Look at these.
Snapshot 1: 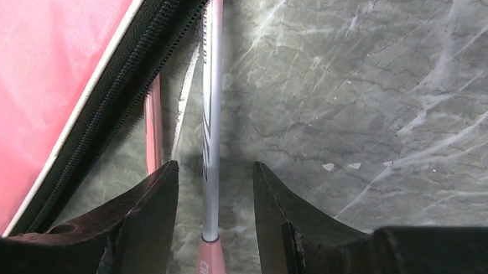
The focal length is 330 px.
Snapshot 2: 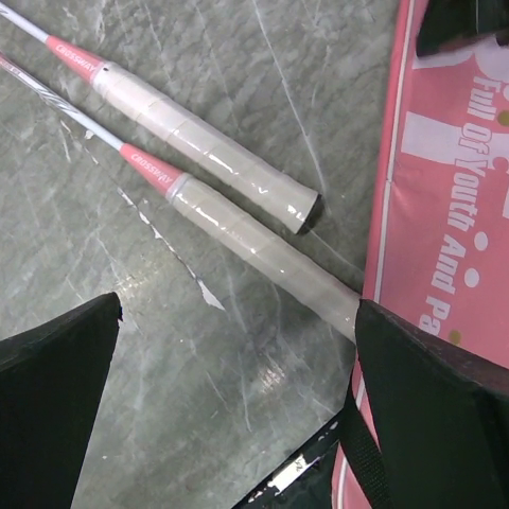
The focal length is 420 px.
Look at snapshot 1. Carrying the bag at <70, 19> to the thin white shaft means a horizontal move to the right in the frame.
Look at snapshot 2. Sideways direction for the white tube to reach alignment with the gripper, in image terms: left.
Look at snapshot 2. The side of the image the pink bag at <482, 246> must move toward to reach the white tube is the left.
